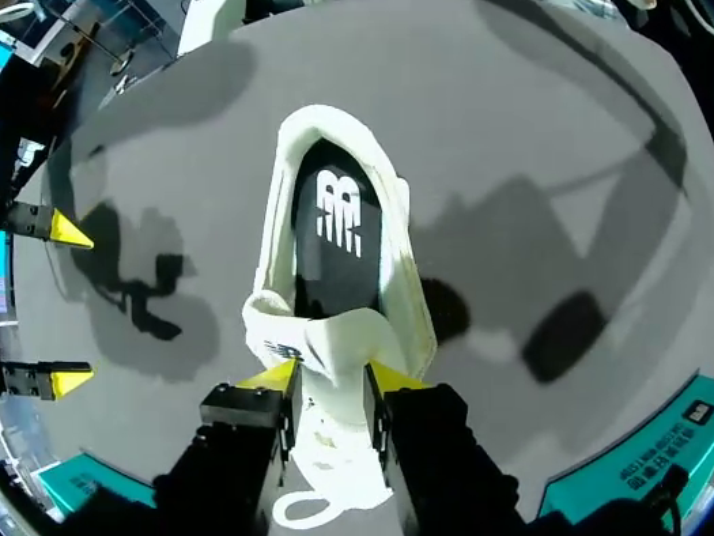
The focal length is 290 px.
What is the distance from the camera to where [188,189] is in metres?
0.250

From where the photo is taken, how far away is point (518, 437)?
0.698ft

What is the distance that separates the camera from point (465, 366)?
0.222 metres

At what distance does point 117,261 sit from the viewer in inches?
10.20

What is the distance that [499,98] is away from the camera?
0.727 feet

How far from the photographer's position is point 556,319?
214 millimetres

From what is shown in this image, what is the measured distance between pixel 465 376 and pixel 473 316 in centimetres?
5.2

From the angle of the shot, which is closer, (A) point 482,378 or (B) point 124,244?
(A) point 482,378

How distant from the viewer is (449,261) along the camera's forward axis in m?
0.226

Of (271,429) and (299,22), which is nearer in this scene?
(271,429)

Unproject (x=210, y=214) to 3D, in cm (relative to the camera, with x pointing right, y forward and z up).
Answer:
(-14.0, 24.7, 5.1)

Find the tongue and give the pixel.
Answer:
[317,342]

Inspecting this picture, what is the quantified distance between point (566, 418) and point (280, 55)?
1.616 ft

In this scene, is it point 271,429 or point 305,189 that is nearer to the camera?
point 271,429

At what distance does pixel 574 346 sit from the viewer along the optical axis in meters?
0.210

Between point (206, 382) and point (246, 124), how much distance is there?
26.3 cm

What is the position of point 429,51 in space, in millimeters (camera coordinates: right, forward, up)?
(77, 229, 223)

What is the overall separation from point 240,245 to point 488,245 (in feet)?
0.709
